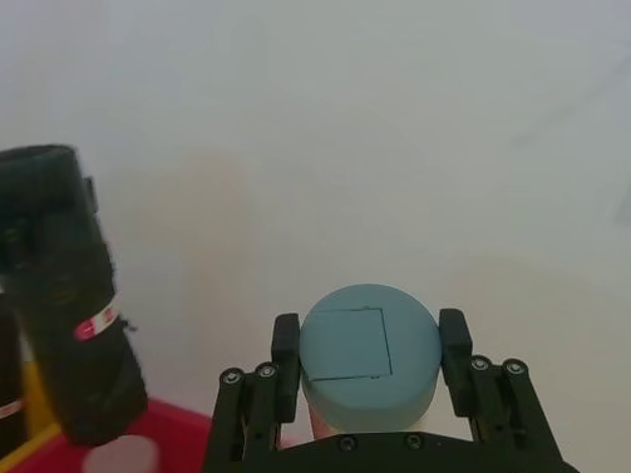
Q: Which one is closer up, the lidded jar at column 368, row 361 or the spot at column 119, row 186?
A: the lidded jar at column 368, row 361
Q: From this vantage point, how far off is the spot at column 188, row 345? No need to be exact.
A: around 452 mm
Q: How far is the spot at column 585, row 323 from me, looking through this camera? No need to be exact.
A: around 330 mm
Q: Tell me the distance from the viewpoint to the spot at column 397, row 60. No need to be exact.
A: around 334 mm
